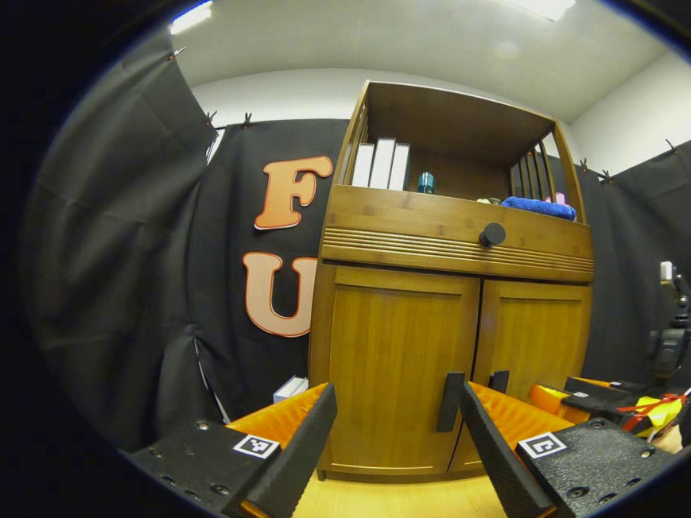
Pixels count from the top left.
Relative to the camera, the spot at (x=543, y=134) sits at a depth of 55 centimetres.
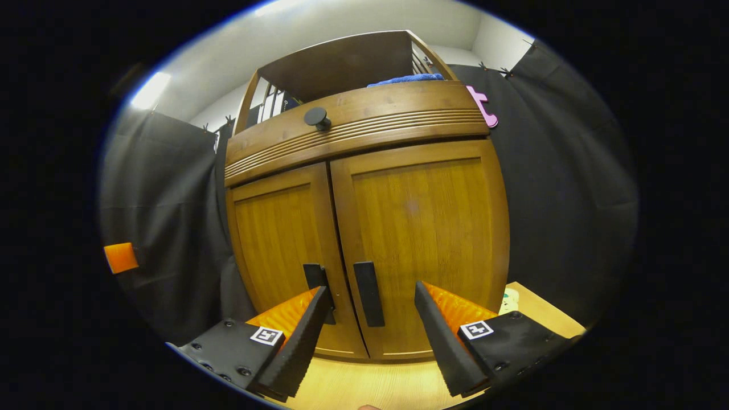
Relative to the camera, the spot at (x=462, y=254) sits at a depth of 25 centimetres.
